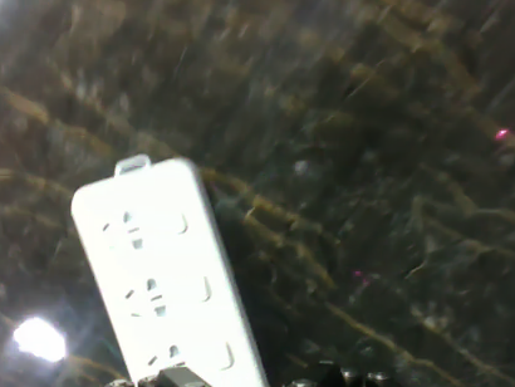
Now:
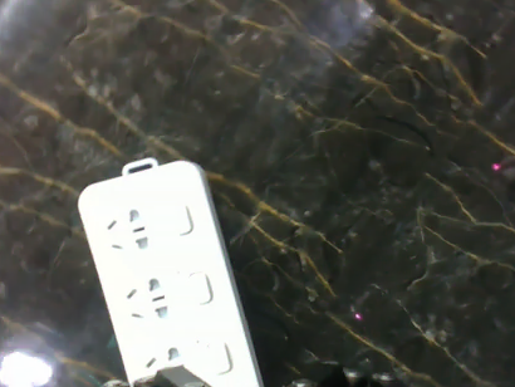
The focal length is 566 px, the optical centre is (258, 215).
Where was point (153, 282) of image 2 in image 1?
[151, 282]
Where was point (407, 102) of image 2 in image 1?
[400, 92]
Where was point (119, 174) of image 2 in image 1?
[112, 173]
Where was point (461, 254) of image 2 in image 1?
[460, 242]
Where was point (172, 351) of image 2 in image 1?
[173, 348]
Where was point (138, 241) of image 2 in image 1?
[134, 242]
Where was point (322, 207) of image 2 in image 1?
[318, 200]
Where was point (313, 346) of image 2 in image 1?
[314, 336]
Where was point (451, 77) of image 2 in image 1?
[445, 64]
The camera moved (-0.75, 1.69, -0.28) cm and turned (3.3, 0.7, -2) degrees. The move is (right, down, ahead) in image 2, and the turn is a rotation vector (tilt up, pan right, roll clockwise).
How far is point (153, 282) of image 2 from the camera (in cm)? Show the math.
Same point in image 1: (151, 282)
Lens distortion: small
Corrected for the turn = (151, 282) rotated by (-3.3, -0.7, 2) degrees = (140, 312)
Disparity in y = 312 - 282 = 30 px
Pixels from centre = 312 - 215 = 97 px
Depth = (focal length * move down - pixels from centre * move ahead) / disparity = (566 * 1.69 - 97 * (-0.28)) / 30 = (956.54 - (-27.16)) / 30 = 983.7 / 30 = 32.8 cm
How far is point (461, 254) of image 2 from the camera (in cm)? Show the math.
Same point in image 1: (460, 242)
Lens distortion: small
Corrected for the turn = (460, 242) rotated by (-3.3, -0.7, 2) degrees = (452, 282)
Disparity in y = 282 - 254 = 28 px
Pixels from centre = 282 - 215 = 67 px
Depth = (focal length * move down - pixels from centre * move ahead) / disparity = (566 * 1.69 - 67 * (-0.28)) / 28 = (956.54 - (-18.76)) / 28 = 975.3 / 28 = 34.8 cm
